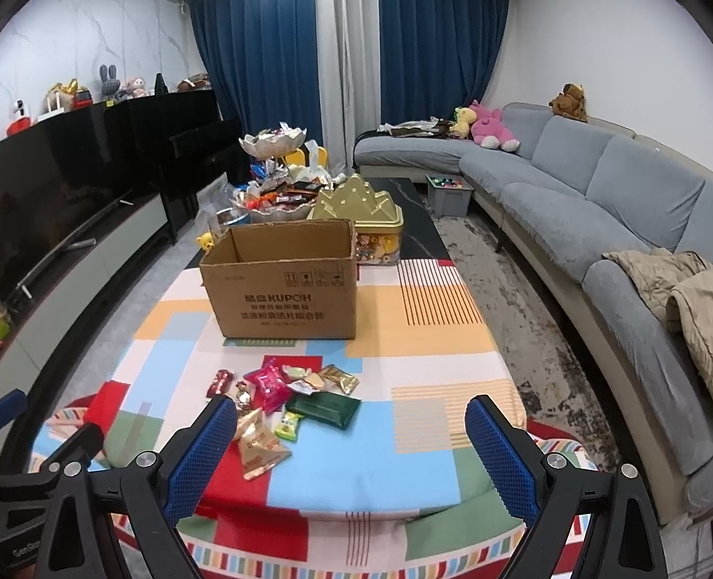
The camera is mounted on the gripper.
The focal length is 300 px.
delta depth the spot at pixel 324,197 vs the spot at pixel 343,372?
20.0 cm

For this image, is the spot at pixel 421,193 less than 300 cm away from the camera? Write 1 for yes and 0 for no.
1

What's the distance from my viewpoint to the spot at pixel 352,350?
47.0 cm

Given the spot at pixel 563,349 and the spot at pixel 153,322, return the one farther from the camera.
the spot at pixel 563,349

How far back from the lens is the spot at pixel 571,128?
138.1 cm

Can you measure the spot at pixel 563,349 to the spot at pixel 421,193?
150.2 cm

